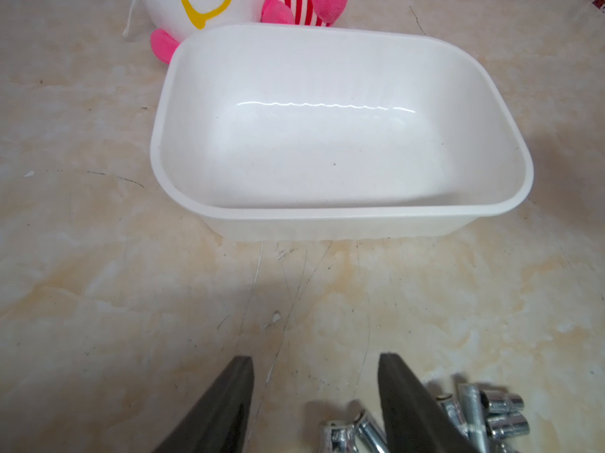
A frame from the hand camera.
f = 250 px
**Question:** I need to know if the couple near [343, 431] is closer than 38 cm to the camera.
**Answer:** yes

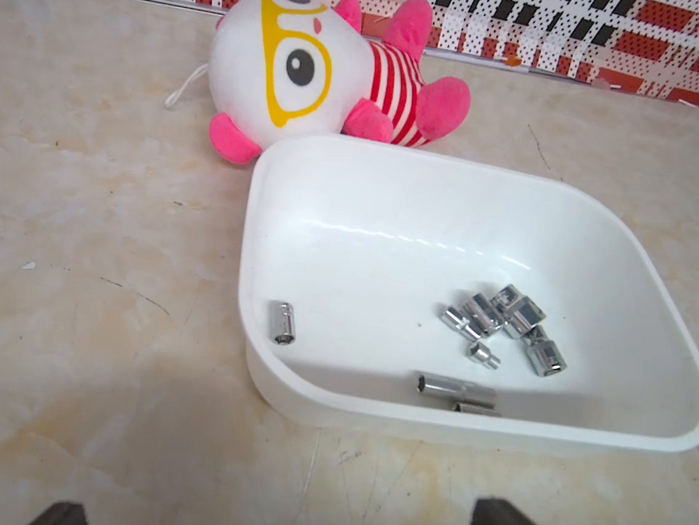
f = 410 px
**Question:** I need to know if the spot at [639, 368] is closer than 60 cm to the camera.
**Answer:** yes

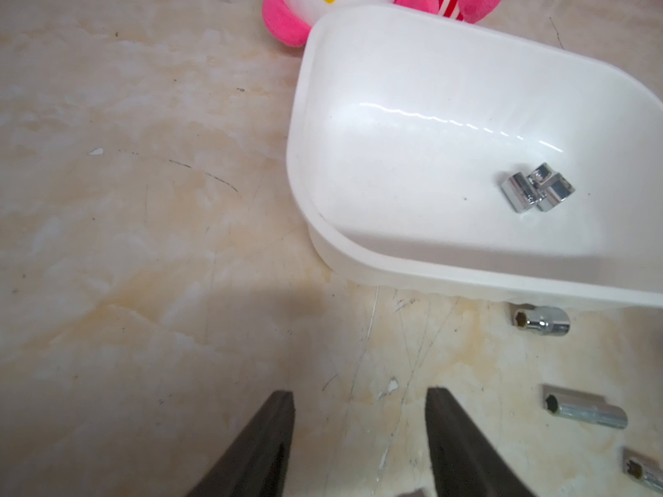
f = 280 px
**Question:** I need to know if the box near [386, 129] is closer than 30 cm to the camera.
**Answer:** yes

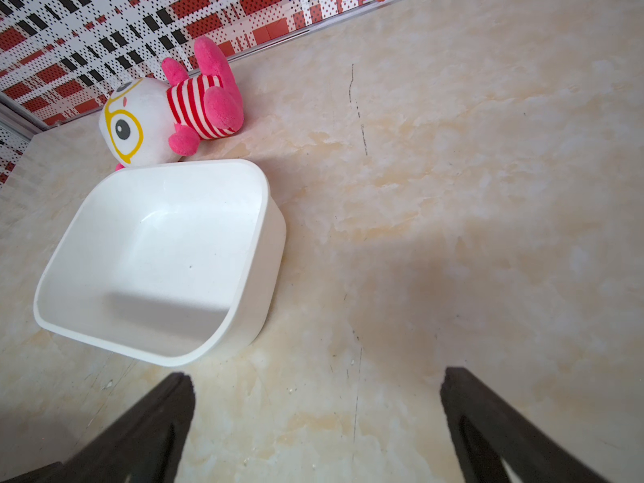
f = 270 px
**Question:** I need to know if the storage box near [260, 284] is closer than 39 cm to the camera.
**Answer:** yes

